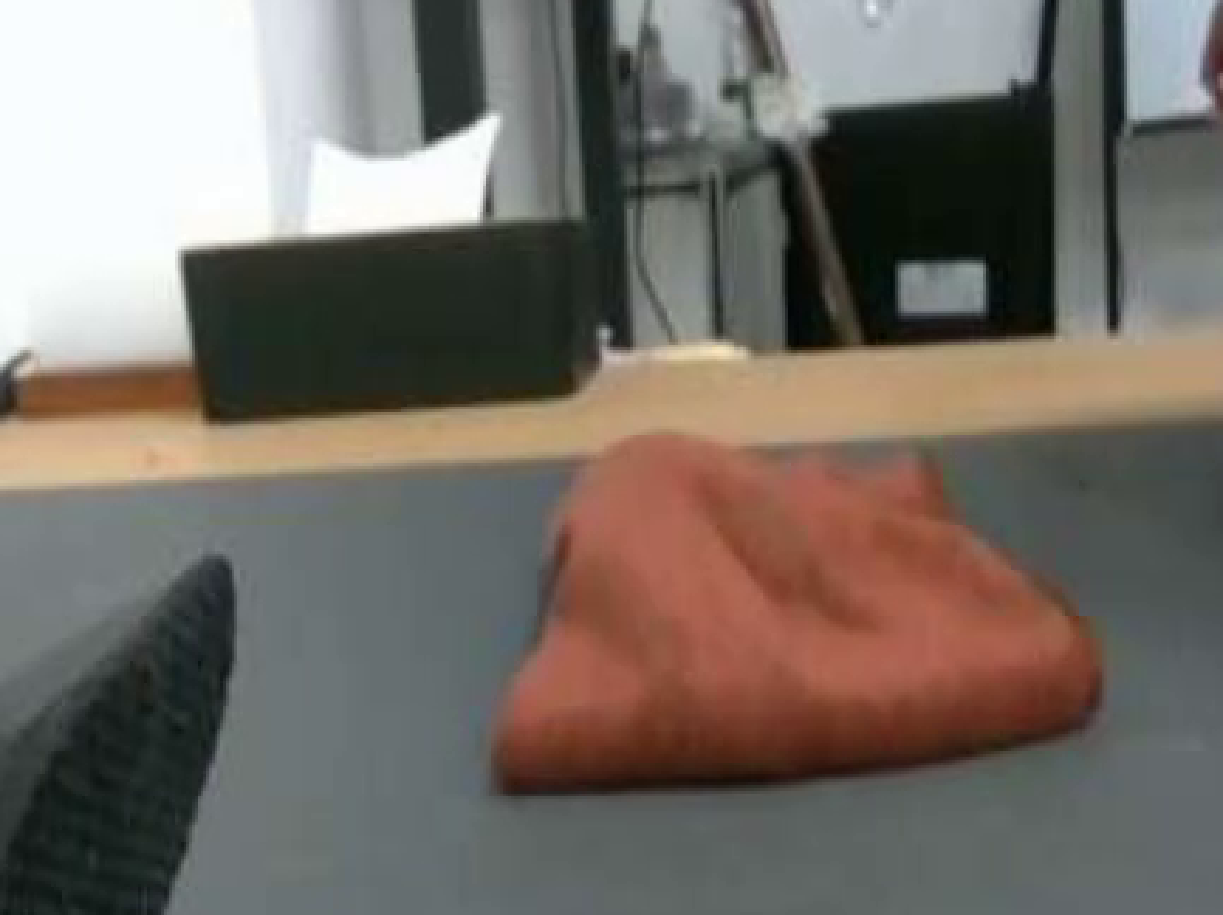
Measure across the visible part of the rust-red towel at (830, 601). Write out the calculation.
True span ≈ 12.3 cm
Edges: (546, 616), (1040, 590)
Span in the image = √((1040 − 546)² + (616 − 590)²) = 495 px
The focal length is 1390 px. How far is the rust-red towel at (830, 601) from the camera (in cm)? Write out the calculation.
Depth = focal length × true span / span in the image = 1390 × 12.3 / 495 = 34.5 cm
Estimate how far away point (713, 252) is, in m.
1.997
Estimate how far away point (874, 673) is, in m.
0.320
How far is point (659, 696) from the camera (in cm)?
31.6
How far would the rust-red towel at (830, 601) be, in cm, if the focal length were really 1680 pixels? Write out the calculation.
Depth = focal length × true span / span in the image = 1680 × 12.3 / 495 = 41.7 cm
